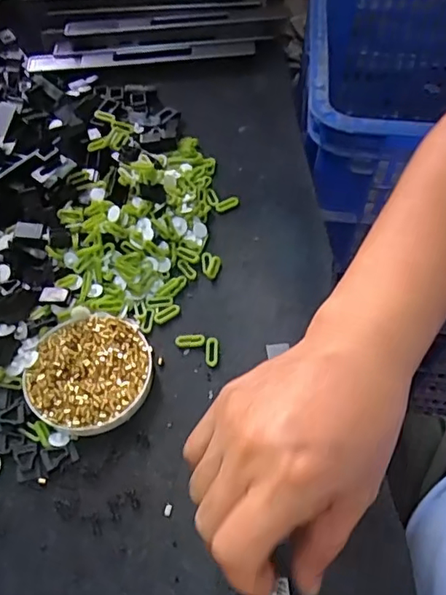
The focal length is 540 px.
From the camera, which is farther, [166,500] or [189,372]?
[189,372]

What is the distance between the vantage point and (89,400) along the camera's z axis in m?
0.309

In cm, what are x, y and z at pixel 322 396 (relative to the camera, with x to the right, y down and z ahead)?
(4.1, 4.1, 22.4)

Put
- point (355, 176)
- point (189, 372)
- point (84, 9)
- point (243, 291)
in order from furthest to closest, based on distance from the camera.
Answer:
point (84, 9) > point (355, 176) > point (243, 291) > point (189, 372)

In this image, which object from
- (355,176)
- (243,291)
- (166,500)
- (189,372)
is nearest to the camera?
(166,500)

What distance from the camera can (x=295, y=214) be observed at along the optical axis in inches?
16.20

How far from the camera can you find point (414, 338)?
0.238m

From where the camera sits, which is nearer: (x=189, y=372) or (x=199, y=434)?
(x=199, y=434)

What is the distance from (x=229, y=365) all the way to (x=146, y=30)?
36.5 cm

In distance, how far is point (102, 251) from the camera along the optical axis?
0.365 metres

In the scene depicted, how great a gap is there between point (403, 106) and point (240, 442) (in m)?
0.698

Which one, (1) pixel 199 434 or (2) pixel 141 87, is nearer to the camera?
(1) pixel 199 434

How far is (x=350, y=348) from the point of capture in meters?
0.235

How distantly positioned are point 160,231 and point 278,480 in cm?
22.1

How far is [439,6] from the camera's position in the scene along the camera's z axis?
65.4 centimetres

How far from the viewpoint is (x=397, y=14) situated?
671mm

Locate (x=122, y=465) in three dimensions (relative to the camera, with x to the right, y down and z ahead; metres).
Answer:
(-0.056, 0.094, 0.300)

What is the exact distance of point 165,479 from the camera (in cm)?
29.6

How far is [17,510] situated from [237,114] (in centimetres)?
36.8

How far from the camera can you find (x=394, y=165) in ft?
1.475

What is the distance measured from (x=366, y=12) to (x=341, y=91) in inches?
4.46

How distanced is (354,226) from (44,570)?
37.8cm

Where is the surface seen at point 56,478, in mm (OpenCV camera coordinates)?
(-92, 100, 298)
